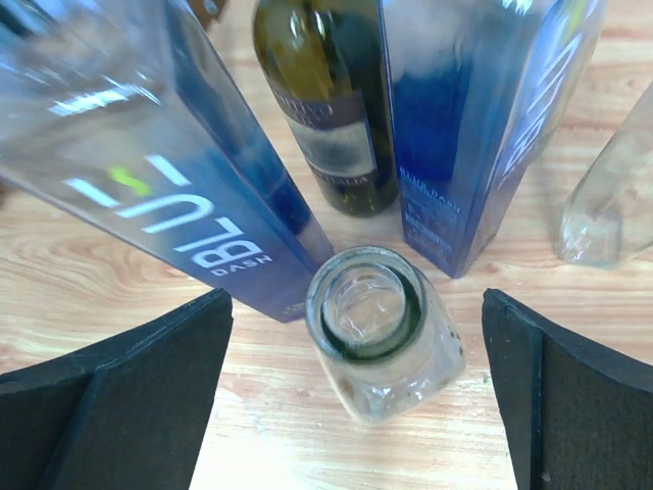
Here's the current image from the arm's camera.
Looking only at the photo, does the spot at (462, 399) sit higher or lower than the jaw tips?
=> In the photo, the spot at (462, 399) appears lower than the jaw tips.
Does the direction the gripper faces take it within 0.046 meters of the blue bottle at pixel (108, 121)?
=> No.
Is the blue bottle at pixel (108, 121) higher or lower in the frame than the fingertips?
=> In the frame, the blue bottle at pixel (108, 121) appears higher than the fingertips.
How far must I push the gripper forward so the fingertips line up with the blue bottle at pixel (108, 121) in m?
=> 0.015 meters in the pointing direction.
